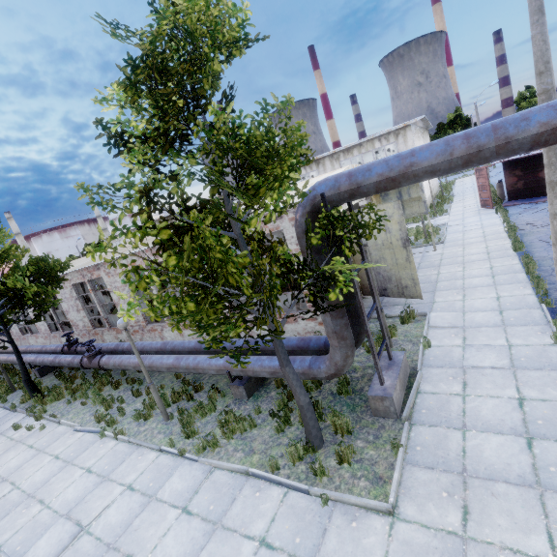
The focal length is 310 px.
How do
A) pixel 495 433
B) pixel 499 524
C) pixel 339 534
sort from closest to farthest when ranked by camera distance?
1. pixel 499 524
2. pixel 339 534
3. pixel 495 433

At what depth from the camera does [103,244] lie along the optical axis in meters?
3.88

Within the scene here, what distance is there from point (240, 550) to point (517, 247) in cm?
1473

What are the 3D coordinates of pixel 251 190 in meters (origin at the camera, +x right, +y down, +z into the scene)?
(-0.47, -1.60, 5.49)

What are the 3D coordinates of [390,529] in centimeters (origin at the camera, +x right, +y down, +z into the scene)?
(174, 387, 490)

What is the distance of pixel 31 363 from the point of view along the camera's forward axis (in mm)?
17658

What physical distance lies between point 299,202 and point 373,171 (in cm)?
156

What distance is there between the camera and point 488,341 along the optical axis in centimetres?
826

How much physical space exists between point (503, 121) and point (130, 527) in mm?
9837

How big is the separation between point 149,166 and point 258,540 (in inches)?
267

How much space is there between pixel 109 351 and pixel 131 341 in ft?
23.0

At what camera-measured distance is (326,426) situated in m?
7.34

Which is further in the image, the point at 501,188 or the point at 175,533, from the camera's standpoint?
the point at 501,188

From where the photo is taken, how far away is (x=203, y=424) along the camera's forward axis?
9.00 meters

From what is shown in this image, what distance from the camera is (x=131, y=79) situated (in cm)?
401

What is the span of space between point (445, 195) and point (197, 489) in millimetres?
35322

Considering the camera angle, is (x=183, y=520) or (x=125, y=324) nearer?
(x=183, y=520)

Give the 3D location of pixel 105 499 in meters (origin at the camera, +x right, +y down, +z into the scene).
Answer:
(-3.98, 5.08, 7.47)

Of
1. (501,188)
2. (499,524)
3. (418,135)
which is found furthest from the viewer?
(418,135)

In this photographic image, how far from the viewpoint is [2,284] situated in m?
14.0

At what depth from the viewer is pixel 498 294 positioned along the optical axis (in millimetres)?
10397

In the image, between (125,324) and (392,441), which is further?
(125,324)

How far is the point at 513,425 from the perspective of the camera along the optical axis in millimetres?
5812
